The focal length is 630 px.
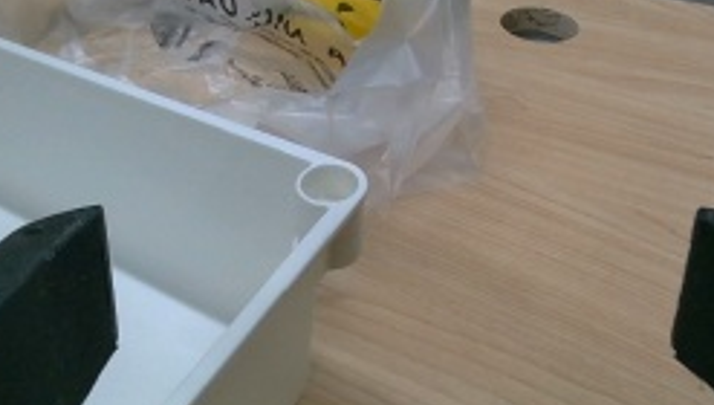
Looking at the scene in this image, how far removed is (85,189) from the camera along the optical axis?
236 mm

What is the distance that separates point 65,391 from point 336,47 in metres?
0.283

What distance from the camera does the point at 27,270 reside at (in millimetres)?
72

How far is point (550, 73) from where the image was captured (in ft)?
1.204

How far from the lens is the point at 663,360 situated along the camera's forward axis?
22.6cm

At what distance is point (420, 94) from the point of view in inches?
10.26

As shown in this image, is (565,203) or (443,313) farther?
(565,203)

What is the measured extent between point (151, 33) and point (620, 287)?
0.995 ft

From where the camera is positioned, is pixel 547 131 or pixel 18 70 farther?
pixel 547 131

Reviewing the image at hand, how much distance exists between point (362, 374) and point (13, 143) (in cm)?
16.5

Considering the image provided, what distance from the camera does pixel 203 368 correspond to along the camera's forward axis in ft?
0.413

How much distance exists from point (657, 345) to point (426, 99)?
0.128 m

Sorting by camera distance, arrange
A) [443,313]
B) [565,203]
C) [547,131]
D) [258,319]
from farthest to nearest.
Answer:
1. [547,131]
2. [565,203]
3. [443,313]
4. [258,319]

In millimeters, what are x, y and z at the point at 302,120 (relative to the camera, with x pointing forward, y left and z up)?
(250, 22, 33)

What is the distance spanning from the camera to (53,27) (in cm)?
36.3

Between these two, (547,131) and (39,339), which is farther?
(547,131)

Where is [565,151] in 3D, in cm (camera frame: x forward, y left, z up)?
(31.4, -10.3, 2.5)

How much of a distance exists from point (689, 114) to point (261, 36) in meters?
0.242

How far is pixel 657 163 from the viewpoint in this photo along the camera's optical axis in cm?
30.8

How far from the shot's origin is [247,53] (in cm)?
36.9

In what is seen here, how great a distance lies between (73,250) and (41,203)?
199mm

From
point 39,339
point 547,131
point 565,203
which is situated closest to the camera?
point 39,339

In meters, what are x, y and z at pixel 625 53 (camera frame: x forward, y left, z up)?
(0.386, -0.164, 0.091)
